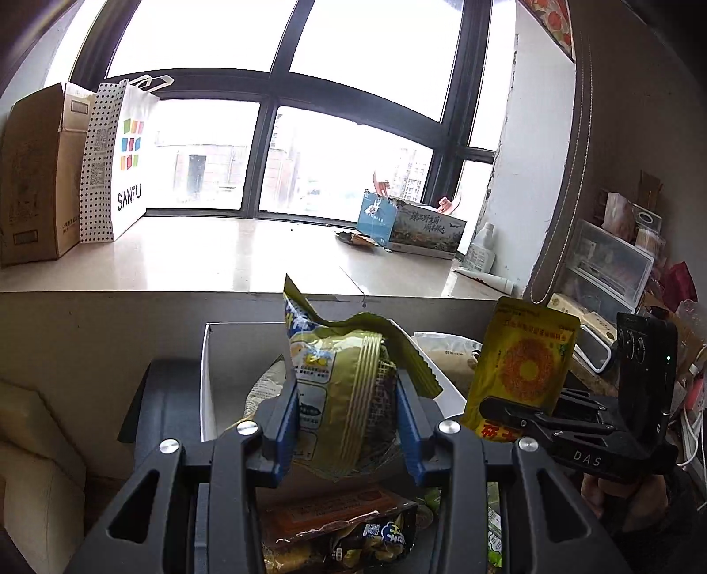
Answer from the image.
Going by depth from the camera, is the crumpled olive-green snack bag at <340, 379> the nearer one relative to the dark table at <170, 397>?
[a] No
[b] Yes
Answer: b
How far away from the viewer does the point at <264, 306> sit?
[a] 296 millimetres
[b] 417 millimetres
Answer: b
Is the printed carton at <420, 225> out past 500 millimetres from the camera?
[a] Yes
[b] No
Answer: a
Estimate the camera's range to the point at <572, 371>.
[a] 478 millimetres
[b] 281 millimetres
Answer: a
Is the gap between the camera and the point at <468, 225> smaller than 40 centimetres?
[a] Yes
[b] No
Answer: b
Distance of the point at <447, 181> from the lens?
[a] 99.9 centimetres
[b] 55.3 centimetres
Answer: a
